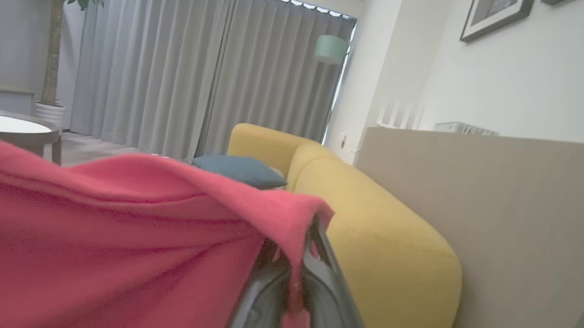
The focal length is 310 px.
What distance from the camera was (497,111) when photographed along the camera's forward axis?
1114mm

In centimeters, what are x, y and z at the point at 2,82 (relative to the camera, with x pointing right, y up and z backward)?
(-260.1, 74.0, -276.2)

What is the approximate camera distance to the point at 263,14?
12.121ft

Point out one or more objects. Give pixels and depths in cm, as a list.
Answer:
- yellow sofa (393,248): 54.3 cm

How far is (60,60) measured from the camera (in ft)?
11.06

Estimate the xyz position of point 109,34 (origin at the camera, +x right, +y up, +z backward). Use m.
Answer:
(-2.106, 1.493, -3.691)

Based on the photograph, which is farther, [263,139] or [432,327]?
[263,139]

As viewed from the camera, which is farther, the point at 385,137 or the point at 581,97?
the point at 385,137

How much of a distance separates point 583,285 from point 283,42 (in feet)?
12.22

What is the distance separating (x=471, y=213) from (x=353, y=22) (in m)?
3.54

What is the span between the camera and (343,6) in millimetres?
3661

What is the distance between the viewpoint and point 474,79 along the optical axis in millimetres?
1331

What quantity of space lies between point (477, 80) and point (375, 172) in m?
0.56

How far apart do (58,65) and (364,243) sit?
397.6 centimetres

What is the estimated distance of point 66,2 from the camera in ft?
10.55

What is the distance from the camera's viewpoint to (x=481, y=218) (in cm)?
61.5

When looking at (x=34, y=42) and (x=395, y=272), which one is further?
(x=34, y=42)

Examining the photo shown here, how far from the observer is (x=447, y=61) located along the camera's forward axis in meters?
1.66
